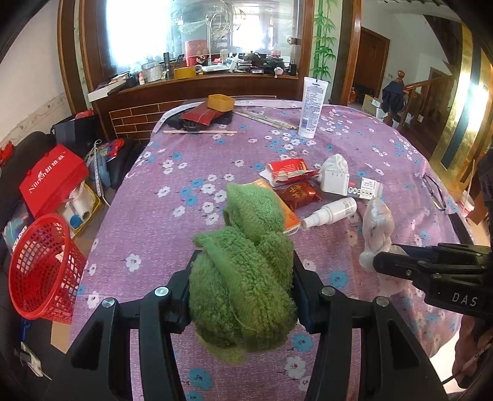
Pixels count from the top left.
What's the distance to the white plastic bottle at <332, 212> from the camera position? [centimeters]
25.2 centimeters

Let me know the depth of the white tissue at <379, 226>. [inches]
5.1 inches

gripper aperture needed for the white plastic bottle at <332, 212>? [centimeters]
2.9 centimeters

